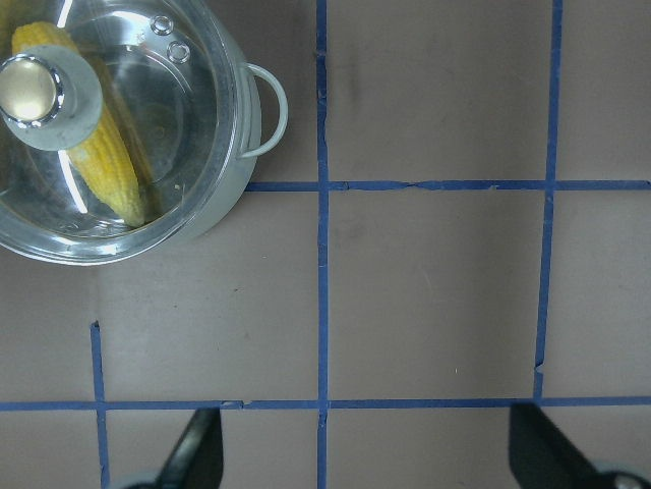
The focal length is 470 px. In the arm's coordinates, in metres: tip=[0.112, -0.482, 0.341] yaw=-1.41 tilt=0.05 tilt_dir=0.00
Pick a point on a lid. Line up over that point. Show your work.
Lid: pixel (118, 111)
Spot straight below the gripper: (337, 280)
Offset right in the image ≈ -0.196 m
Offset up in the image ≈ 0.167 m
Image right, in the arm's axes = (cos(yaw), sin(yaw)) = (cos(-1.41), sin(-1.41)) = (0.160, -0.987)
Image up, in the arm's axes = (-sin(yaw), cos(yaw)) = (0.987, 0.160)
Move = offset right * image right + offset up * image up = -0.196 * (0.160, -0.987) + 0.167 * (0.987, 0.160) = (0.133, 0.220) m
New position = tip + move = (0.112, -0.482) + (0.133, 0.220) = (0.245, -0.262) m
Length of the move = sqrt(0.133^2 + 0.220^2) = 0.257 m
Already lined up (within 0.02 m)? 0.257 >= 0.02, so no
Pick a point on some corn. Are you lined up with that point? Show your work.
Corn: pixel (103, 162)
Spot straight below the gripper: (337, 280)
Offset right in the image ≈ -0.196 m
Offset up in the image ≈ 0.118 m
Image right, in the arm's axes = (cos(yaw), sin(yaw)) = (cos(-1.41), sin(-1.41)) = (0.160, -0.987)
Image up, in the arm's axes = (-sin(yaw), cos(yaw)) = (0.987, 0.160)
Move = offset right * image right + offset up * image up = -0.196 * (0.160, -0.987) + 0.118 * (0.987, 0.160) = (0.085, 0.212) m
New position = tip + move = (0.112, -0.482) + (0.085, 0.212) = (0.197, -0.270) m
Length of the move = sqrt(0.085^2 + 0.212^2) = 0.228 m
Lined up (within 0.02 m)? 0.228 >= 0.02, so no
